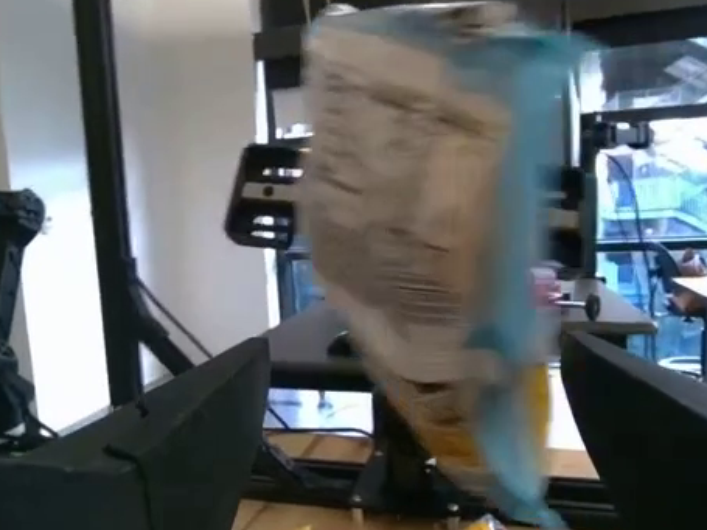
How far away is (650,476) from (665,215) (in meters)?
3.628

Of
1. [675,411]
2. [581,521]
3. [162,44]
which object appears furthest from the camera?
[162,44]

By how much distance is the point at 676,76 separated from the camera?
302.2cm

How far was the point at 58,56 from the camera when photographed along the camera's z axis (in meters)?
2.948

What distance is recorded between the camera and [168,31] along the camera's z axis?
3398 millimetres

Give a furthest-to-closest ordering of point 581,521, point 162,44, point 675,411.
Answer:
point 162,44, point 581,521, point 675,411

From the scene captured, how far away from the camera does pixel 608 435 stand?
0.085 meters

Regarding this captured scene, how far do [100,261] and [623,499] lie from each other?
660mm

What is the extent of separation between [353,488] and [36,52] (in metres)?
3.199

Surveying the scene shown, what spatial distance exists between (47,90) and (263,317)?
187.1cm

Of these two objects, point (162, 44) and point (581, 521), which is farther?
point (162, 44)

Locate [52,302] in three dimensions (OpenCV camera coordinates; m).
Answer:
(-1.712, 0.212, 2.911)

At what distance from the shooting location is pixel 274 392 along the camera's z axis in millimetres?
950

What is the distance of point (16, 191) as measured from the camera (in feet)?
2.575

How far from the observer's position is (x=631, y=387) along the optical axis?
0.078 meters

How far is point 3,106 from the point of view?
267.9 cm

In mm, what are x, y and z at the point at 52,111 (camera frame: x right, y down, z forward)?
(-1720, -879, 2921)

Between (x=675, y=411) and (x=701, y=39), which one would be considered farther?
(x=701, y=39)

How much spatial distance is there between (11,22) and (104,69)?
281.0 centimetres

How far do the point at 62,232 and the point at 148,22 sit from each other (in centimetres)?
152.8

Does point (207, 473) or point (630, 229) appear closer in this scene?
point (207, 473)

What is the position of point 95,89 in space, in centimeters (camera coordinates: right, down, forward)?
(-30.4, -20.8, 60.3)

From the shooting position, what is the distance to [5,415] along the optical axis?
74.6 cm
